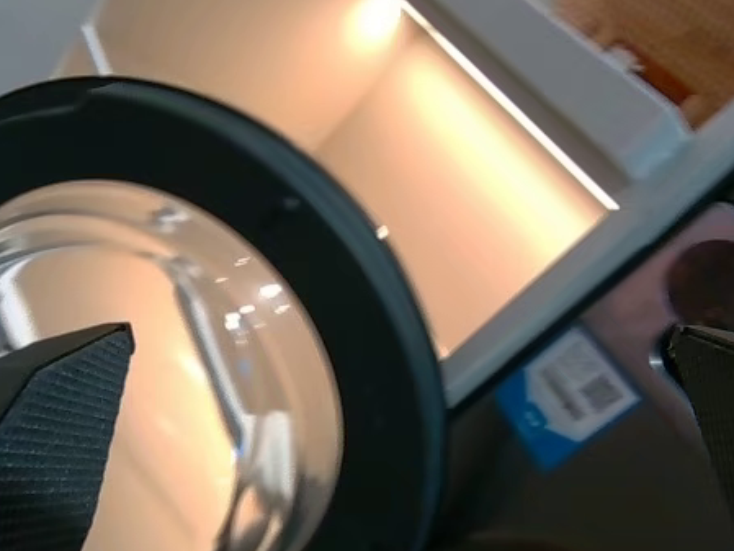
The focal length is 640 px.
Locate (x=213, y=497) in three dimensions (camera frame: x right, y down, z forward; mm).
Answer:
(-94, 136, 387)

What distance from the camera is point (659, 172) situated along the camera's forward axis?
36.0 cm

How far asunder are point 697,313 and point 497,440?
145 millimetres

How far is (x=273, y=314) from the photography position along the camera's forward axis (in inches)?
14.24

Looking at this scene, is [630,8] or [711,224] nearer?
[711,224]

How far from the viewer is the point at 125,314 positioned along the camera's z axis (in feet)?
1.175

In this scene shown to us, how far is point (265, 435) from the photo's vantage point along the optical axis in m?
0.374

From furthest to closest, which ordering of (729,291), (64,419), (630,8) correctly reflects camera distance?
(630,8) → (729,291) → (64,419)

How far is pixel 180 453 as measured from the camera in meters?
0.384

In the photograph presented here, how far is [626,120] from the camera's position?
358 millimetres

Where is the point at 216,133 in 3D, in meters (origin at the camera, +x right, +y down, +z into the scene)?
(-0.082, -0.078, 0.350)

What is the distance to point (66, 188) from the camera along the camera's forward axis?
374 millimetres

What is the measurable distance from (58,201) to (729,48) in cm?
45.5

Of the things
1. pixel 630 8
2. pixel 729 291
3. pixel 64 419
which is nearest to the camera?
pixel 64 419

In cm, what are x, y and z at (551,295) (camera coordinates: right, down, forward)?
(10.9, 1.2, 38.5)

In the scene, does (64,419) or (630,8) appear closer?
(64,419)

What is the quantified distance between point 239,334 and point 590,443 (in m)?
0.219

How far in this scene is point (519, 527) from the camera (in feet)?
1.343

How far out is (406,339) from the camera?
358 millimetres

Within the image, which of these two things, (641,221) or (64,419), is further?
(641,221)

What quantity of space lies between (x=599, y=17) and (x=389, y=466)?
1.281 ft

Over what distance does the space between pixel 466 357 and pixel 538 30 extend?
0.210 meters

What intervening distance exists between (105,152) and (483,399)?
0.937ft
